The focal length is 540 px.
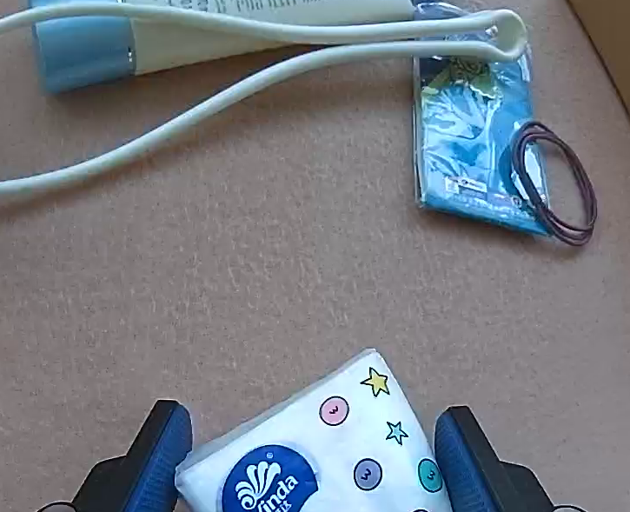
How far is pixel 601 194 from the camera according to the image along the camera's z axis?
0.707ft

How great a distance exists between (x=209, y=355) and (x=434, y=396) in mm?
70

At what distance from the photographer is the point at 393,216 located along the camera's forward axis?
178mm

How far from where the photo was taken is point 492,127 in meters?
0.198

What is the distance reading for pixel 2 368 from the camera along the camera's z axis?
12.7 cm

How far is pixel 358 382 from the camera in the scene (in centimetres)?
10.5

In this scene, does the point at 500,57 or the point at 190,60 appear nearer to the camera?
the point at 190,60

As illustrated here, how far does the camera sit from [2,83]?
15.3 cm

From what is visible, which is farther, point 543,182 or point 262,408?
point 543,182

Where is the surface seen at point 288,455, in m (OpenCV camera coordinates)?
(-0.005, 0.037, 0.096)

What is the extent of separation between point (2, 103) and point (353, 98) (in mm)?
124

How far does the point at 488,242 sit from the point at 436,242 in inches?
0.88

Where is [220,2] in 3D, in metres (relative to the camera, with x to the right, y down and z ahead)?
(-0.030, -0.082, 0.157)

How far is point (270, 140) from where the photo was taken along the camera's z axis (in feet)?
0.572

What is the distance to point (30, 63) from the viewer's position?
0.521 ft

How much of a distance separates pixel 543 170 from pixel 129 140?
0.516ft

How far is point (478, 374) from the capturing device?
16.7 centimetres

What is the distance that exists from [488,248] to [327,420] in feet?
0.360

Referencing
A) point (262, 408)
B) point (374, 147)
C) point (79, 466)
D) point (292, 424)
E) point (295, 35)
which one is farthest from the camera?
point (374, 147)

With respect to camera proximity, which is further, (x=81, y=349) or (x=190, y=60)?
(x=190, y=60)

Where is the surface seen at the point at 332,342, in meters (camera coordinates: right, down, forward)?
(0.005, 0.025, 0.157)

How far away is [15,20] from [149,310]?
94mm

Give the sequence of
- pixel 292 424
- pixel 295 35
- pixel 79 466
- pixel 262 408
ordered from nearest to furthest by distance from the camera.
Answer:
1. pixel 292 424
2. pixel 79 466
3. pixel 262 408
4. pixel 295 35
